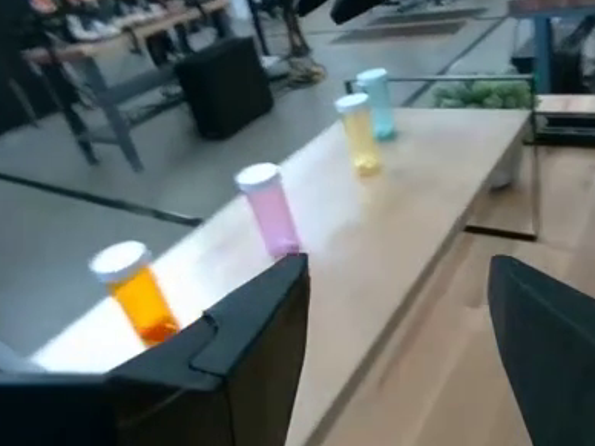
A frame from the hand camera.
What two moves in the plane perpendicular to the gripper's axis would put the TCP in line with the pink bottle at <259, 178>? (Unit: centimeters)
Left by 7.4 centimeters, down by 4.0 centimeters.
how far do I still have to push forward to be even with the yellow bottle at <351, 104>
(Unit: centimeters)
Approximately 29.3 centimeters.
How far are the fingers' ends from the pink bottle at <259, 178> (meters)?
Approximately 0.210 meters.
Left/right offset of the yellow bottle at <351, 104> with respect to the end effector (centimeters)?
Left by 2.0 centimeters.
